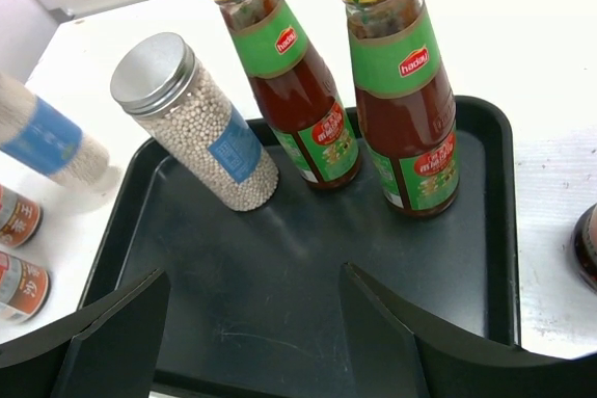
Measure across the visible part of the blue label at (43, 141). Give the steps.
Physical size ≈ 6.0 cm
Endpoints: (26, 165), (64, 115)
Apparent size = √((64 - 26)² + (165 - 115)²) = 63 px
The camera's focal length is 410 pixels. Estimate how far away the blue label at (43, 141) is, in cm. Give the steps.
Distance from the camera = focal length · physical size / apparent size = 410 · 6.0 / 63 = 39.0 cm
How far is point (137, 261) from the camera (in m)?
0.390
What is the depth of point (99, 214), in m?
0.444
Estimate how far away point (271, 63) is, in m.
0.227
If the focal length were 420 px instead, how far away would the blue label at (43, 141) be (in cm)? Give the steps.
Distance from the camera = focal length · physical size / apparent size = 420 · 6.0 / 63 = 40.0 cm
